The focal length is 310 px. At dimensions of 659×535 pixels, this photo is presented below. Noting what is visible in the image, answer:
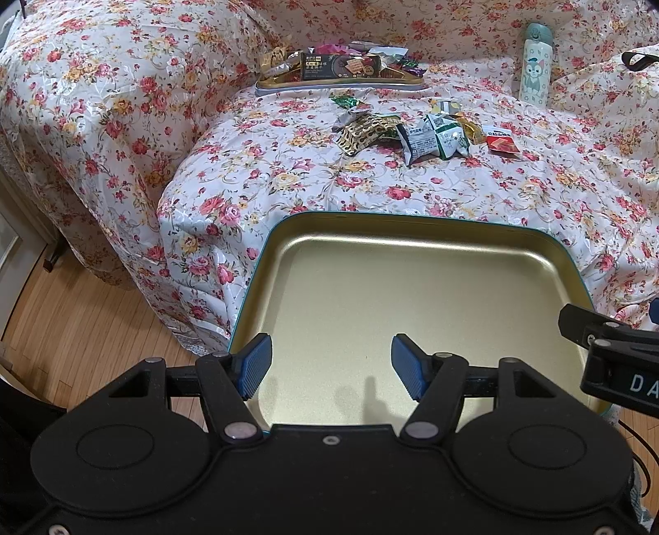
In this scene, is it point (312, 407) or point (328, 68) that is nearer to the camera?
point (312, 407)

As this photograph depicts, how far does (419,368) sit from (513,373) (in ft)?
0.11

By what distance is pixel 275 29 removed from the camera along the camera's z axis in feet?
1.66

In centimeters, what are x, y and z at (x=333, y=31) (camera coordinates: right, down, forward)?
(0.2, -52.0, 52.7)

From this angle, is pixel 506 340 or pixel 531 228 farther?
pixel 531 228

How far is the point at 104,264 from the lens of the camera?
1.717 feet

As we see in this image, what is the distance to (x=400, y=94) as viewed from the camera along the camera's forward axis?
0.45 m

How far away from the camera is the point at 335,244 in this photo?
0.31 meters

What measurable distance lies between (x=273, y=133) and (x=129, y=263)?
298 mm

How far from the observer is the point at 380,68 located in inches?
18.11

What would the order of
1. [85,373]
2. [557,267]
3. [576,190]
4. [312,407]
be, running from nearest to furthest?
[312,407], [557,267], [576,190], [85,373]

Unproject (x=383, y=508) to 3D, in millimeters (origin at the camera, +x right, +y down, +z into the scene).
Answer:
(9, 41, 40)

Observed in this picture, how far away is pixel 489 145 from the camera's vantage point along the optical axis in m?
0.36

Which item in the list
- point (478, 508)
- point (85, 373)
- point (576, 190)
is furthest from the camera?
point (85, 373)

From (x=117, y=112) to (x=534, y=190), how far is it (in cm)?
53.4

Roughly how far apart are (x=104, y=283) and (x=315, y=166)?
1.15 metres

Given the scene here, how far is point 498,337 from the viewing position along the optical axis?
0.24 m

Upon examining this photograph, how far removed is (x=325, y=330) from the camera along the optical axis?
258mm

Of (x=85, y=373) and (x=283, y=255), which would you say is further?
(x=85, y=373)

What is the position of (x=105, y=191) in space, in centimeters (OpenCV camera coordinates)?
(-29.1, -9.8, 30.5)

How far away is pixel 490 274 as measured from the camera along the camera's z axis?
0.916ft

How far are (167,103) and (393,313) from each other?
1.376 feet

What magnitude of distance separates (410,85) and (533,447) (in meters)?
0.54
